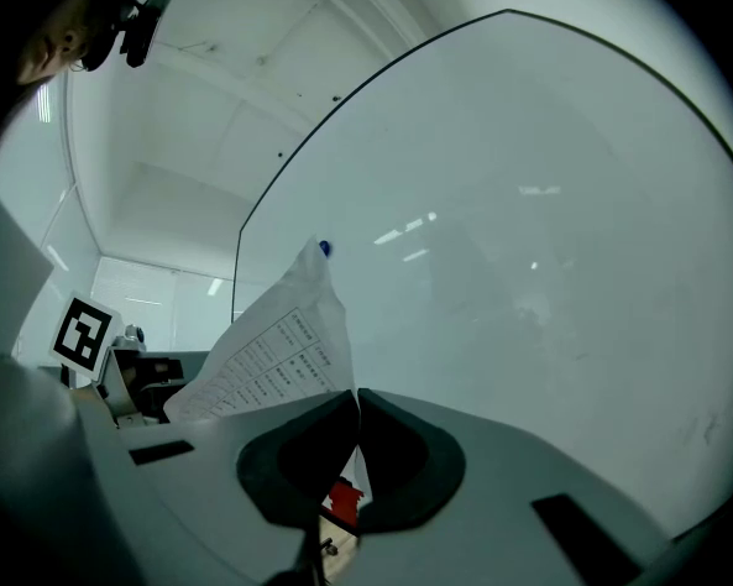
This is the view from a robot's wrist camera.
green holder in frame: NO
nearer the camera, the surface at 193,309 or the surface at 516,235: the surface at 516,235
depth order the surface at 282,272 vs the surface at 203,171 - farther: the surface at 203,171
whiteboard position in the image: 518,230
